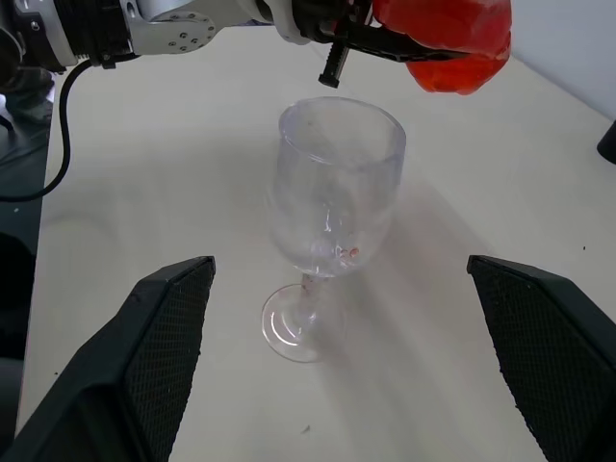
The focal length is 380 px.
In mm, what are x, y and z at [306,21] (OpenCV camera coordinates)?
(2, -128, 231)

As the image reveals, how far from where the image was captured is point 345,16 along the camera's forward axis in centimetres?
22.0

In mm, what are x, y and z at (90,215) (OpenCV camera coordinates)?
(-201, -15, 358)

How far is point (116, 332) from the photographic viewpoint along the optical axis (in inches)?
2.52

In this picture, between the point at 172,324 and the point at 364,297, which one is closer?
the point at 172,324

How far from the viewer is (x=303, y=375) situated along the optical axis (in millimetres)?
276

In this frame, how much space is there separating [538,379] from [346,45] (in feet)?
0.713

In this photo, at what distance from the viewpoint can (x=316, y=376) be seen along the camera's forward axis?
0.908 feet

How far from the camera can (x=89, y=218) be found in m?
0.355

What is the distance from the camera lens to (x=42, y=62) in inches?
10.78

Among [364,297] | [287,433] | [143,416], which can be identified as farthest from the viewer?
[364,297]

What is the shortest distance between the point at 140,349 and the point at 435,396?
26.6 cm

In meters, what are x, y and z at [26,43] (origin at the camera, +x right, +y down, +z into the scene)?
(-0.190, -0.128, 0.259)

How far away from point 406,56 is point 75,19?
226 millimetres

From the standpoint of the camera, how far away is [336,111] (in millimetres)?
195

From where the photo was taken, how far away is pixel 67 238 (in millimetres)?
340

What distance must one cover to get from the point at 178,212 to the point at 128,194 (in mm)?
57

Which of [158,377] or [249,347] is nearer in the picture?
[158,377]

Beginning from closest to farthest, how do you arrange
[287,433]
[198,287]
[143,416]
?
1. [143,416]
2. [198,287]
3. [287,433]

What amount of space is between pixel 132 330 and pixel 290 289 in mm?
262

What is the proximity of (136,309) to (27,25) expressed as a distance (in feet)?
0.932

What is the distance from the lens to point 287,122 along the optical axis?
0.601ft
